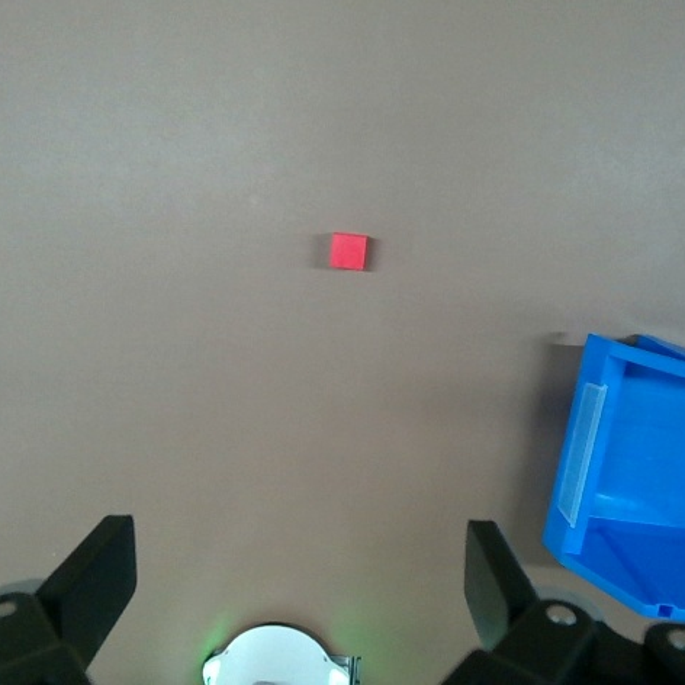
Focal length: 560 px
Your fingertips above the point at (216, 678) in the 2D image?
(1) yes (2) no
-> (1) yes
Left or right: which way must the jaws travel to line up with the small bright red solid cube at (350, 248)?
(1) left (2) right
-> (2) right
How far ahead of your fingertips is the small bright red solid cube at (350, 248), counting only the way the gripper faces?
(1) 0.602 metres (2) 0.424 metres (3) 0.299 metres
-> (2) 0.424 metres
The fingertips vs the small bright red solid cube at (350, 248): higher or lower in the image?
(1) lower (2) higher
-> (1) lower
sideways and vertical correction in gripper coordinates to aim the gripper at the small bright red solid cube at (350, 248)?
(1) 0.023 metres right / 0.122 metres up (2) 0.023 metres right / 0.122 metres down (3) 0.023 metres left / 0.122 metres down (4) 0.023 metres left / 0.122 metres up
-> (1) 0.023 metres right / 0.122 metres up
